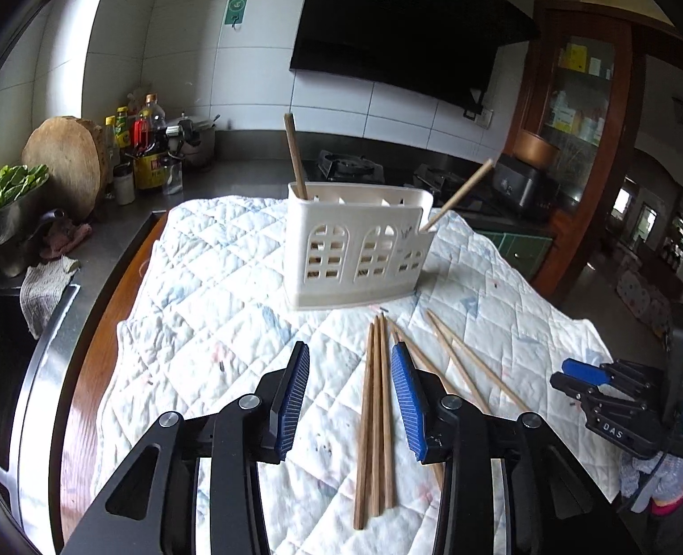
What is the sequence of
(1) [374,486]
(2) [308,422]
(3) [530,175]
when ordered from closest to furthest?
(1) [374,486] → (2) [308,422] → (3) [530,175]

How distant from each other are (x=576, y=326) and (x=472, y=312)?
0.221 meters

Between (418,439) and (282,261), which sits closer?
(418,439)

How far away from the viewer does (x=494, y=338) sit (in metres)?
0.346

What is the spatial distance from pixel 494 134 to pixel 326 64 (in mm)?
964

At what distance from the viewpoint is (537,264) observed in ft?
3.543

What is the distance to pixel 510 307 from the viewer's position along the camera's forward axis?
1.355 ft

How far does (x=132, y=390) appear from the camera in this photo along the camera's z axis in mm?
203

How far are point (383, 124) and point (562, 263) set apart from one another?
1.052 meters

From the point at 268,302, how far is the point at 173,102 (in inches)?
39.88

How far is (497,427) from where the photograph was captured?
2.48 inches

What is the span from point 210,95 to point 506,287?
1155 millimetres

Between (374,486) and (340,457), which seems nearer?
(374,486)

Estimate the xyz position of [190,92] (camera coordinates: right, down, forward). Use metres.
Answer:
(-0.592, -0.718, 0.770)

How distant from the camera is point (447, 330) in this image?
1.134ft

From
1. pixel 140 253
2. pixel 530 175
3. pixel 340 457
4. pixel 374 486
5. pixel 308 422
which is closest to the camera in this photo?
pixel 374 486

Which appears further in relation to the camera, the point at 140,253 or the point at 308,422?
the point at 140,253

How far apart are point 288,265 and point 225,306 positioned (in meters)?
0.099

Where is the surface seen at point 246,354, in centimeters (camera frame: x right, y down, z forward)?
(-10.1, 8.2, 27.4)

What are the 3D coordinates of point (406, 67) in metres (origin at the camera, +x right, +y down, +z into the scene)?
(0.250, -0.846, 0.849)

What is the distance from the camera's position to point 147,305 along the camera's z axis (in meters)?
0.299

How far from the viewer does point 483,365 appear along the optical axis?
11.79 inches

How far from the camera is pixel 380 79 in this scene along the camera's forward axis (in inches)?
34.44
